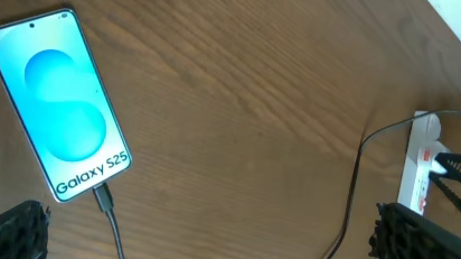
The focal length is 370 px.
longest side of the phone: 14.5 centimeters.
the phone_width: 6.7 centimeters.
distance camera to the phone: 28.0 centimeters.
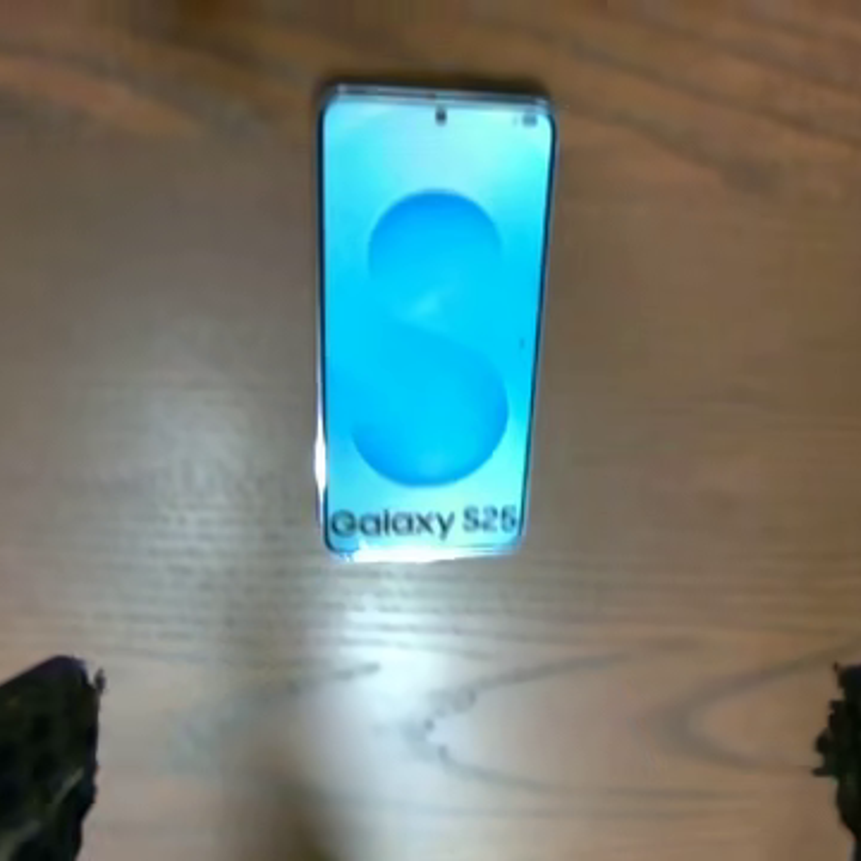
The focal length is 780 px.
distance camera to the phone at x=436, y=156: 22.2 centimeters.
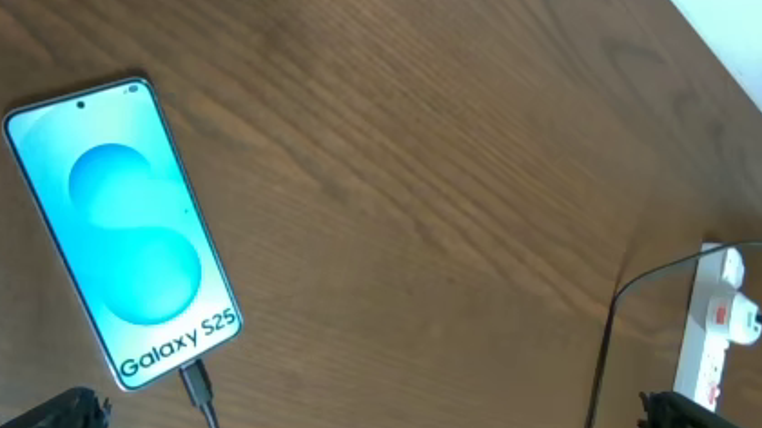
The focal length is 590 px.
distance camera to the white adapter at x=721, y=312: 61.2 centimeters.
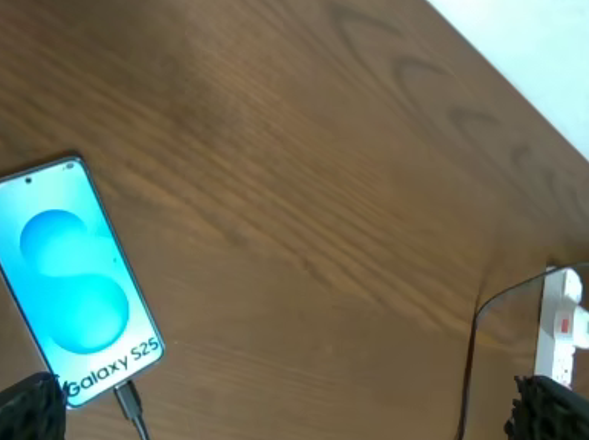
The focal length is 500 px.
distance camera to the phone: 29.8 centimeters.
